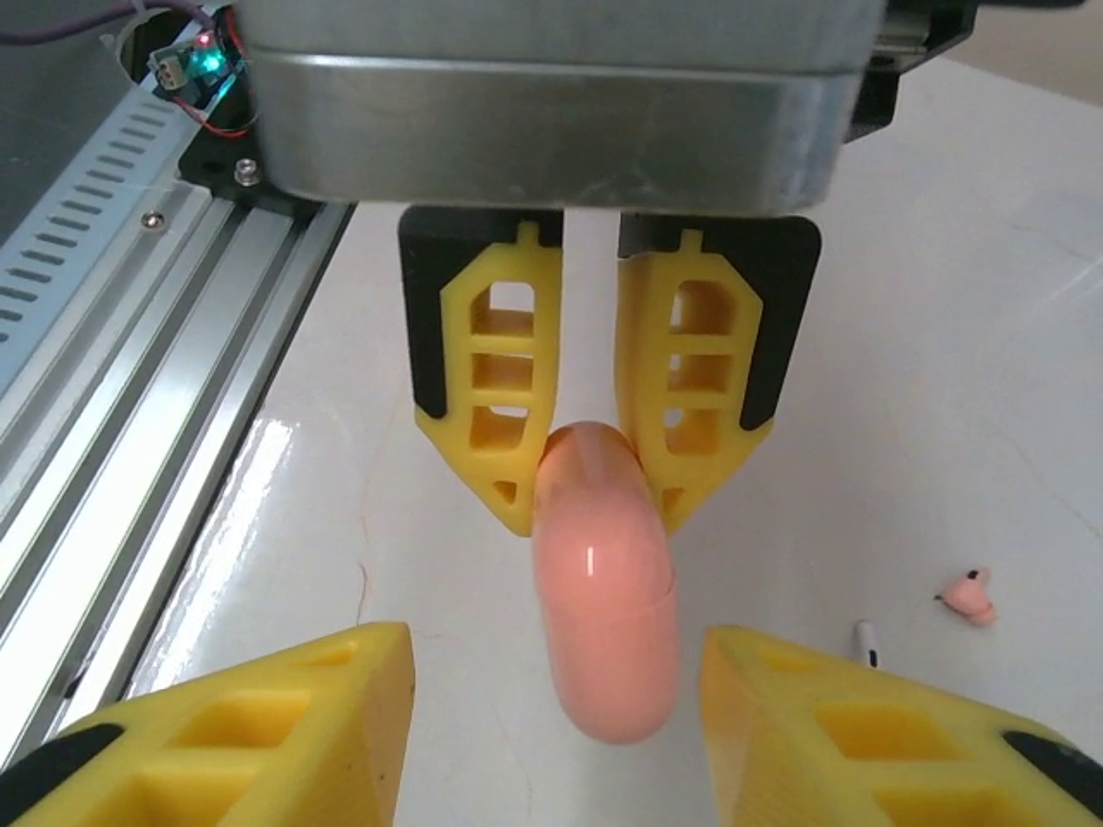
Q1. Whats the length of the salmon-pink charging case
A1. 5.5 cm

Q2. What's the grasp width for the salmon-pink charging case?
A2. 2.1 cm

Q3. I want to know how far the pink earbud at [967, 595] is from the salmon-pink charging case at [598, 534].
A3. 27.0 cm

